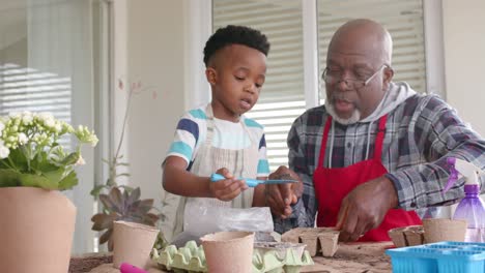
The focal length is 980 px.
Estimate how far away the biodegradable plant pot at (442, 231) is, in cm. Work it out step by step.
Opposite edges: (423, 230), (467, 228)
Real size ≈ 7.3 cm
Apparent size = √((467 − 423)² + (230 − 228)²) = 44 px
Depth = focal length × real size ÷ apparent size = 980 × 7.3 ÷ 44 = 162.6 cm
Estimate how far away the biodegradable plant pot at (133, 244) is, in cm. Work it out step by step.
Opposite edges: (136, 223), (136, 266)
Real size ≈ 6.8 cm
Apparent size = 266 − 223 = 43 px
Depth = focal length × real size ÷ apparent size = 980 × 6.8 ÷ 43 = 155.0 cm
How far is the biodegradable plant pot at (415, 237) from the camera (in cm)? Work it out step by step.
Opposite edges: (404, 235), (423, 235)
Real size ≈ 3.5 cm
Apparent size = 423 − 404 = 19 px
Depth = focal length × real size ÷ apparent size = 980 × 3.5 ÷ 19 = 180.5 cm
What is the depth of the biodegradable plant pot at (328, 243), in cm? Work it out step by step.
Opposite edges: (328, 230), (328, 257)
Real size ≈ 4.7 cm
Apparent size = 257 − 230 = 27 px
Depth = focal length × real size ÷ apparent size = 980 × 4.7 ÷ 27 = 170.6 cm
